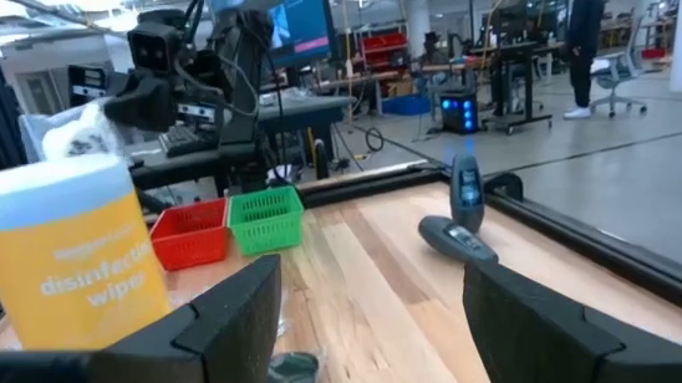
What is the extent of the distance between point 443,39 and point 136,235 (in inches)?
210.17

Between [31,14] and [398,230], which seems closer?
[398,230]

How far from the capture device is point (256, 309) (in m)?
0.082

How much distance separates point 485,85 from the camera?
5.259 m

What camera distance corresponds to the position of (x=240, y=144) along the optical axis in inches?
27.77

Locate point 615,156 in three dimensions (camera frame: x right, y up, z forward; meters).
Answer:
(2.348, 0.302, 3.479)

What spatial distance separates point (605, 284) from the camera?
42.0cm

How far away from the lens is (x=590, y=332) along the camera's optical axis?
0.065 meters

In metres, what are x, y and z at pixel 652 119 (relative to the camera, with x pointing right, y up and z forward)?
(3.345, 0.766, 4.372)

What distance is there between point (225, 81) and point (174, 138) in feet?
2.667

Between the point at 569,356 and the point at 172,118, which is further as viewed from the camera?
the point at 172,118

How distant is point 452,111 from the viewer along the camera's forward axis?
16.338ft

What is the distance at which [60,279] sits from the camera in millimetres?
267

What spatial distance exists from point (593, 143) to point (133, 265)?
14.651 ft

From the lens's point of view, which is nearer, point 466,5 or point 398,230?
point 398,230

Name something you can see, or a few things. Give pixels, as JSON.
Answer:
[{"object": "packet", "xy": [80, 132]}]

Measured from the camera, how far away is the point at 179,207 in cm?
70.1

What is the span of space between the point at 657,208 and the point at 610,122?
2524 millimetres
